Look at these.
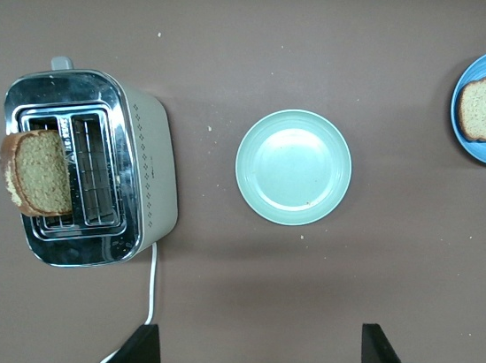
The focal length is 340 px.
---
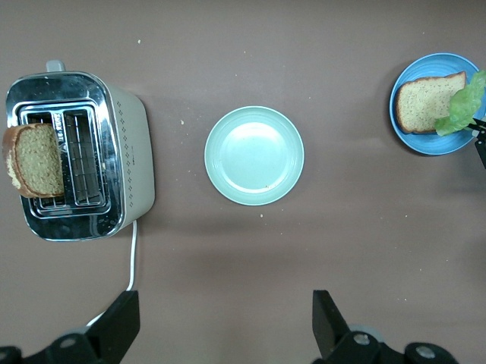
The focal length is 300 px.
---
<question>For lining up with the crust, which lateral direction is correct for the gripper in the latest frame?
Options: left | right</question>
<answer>left</answer>
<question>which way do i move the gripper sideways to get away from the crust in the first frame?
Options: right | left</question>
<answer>right</answer>
